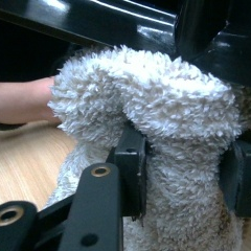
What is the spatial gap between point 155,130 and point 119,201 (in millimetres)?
33

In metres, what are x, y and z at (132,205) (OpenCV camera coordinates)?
(0.003, 0.028, 0.080)

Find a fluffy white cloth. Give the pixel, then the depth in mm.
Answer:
[157,99], 83 mm

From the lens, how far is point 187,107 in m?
0.080

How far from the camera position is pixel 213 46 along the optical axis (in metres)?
0.079

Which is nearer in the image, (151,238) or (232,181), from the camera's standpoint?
(232,181)

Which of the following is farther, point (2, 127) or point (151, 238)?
point (2, 127)

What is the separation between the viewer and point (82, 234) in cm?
5.1

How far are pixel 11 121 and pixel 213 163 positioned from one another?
0.312 metres

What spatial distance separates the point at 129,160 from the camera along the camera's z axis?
77mm

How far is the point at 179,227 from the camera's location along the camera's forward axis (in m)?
0.095

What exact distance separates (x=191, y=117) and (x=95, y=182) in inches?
1.60

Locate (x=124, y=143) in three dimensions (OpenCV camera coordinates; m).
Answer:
(0.000, 0.007, 0.083)

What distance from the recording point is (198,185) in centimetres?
8.8

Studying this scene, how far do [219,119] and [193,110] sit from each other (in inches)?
0.43

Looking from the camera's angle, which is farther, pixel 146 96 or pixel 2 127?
pixel 2 127

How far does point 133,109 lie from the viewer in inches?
3.49

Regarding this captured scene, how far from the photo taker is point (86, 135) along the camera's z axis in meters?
0.109
